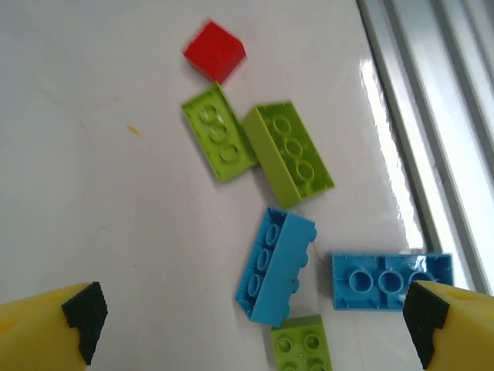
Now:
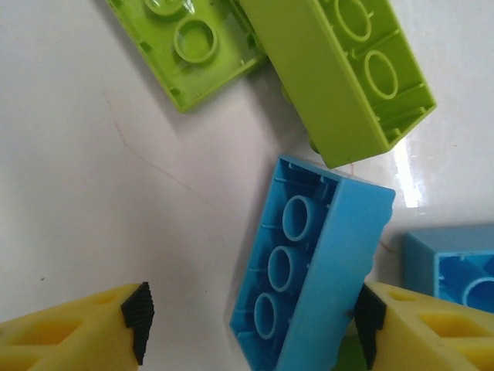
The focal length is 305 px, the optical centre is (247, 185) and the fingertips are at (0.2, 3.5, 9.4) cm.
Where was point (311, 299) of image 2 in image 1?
[272, 270]
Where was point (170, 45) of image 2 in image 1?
[218, 153]
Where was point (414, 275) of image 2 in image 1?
[331, 274]
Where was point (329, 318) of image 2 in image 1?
[282, 281]
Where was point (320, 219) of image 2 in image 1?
[279, 231]
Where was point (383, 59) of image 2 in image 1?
[306, 165]
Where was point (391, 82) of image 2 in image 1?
[310, 174]
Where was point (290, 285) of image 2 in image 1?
[265, 264]
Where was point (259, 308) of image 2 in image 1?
[251, 282]
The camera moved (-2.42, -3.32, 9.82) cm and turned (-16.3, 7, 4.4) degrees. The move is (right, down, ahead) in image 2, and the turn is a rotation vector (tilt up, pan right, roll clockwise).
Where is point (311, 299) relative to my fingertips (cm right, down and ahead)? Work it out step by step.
Same point in image 1: (272, 270)
Lens distortion: small
With the camera's turn undone = (272, 270) rotated by (16.3, -7, -4.4) degrees = (237, 180)
Disparity in y = 180 - 299 = -119 px
Pixels from centre = 180 - 185 = -5 px
Depth = (focal length * move down - pixels from centre * move ahead) / disparity = (305 * (-3.32) - (-5) * 9.82) / (-119) = (-1012.6 - (-49.1)) / (-119) = -963.5 / (-119) = 8.1 cm
Right of the camera = (x - centre x) * depth / focal length = (311 - 247) * 8.1 / 305 = 1.7 cm
Down from the camera = (y - centre y) * depth / focal length = (299 - 185) * 8.1 / 305 = 3.0 cm
From the fingertips = (right, down, depth) - fingertips = (1.7, 3.0, 8.1) - (0.2, 3.5, 9.4) = (1.5, -0.5, -1.3) cm
Would the fingertips close on that exact spot? yes
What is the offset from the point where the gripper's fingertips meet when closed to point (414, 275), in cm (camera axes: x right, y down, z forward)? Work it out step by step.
Same point in image 1: (331, 274)
Lens distortion: small
With the camera's turn undone = (331, 274) rotated by (16.3, -7, -4.4) degrees = (292, 179)
Disparity in x = 292 - 414 = -122 px
Pixels from centre = 292 - 247 = 45 px
Depth = (focal length * move right - pixels from centre * move ahead) / disparity = (305 * (-2.42) - 45 * 9.82) / (-122) = (-738.1 - 441.9) / (-122) = -1180 / (-122) = 9.7 cm
Right of the camera = (x - centre x) * depth / focal length = (414 - 247) * 9.7 / 305 = 5.3 cm
Down from the camera = (y - centre y) * depth / focal length = (275 - 185) * 9.7 / 305 = 2.9 cm
From the fingertips = (right, down, depth) - fingertips = (5.3, 2.9, 9.7) - (0.2, 3.5, 9.4) = (5.1, -0.6, 0.3) cm
Would the fingertips close on that exact spot? no
